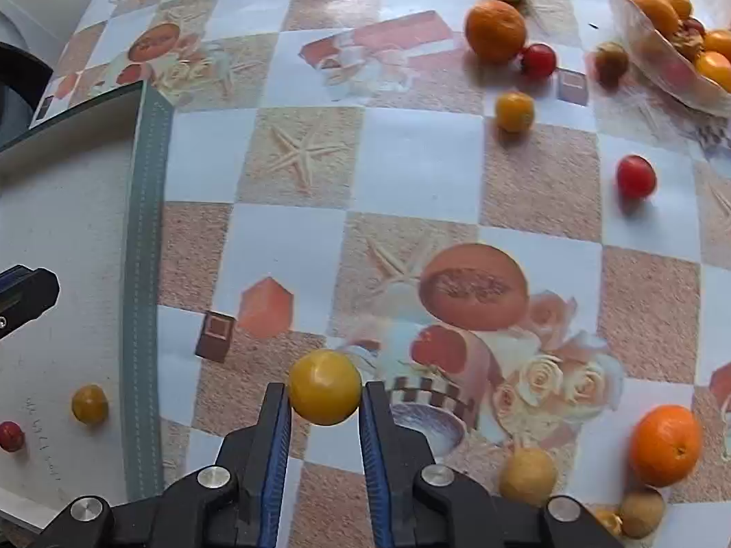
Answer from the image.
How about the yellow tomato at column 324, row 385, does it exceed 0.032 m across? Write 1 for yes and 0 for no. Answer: 0
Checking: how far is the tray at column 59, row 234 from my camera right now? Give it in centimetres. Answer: 26.5
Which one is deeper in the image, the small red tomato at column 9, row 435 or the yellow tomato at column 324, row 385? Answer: small red tomato
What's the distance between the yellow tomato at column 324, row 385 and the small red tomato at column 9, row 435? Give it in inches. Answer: 10.5
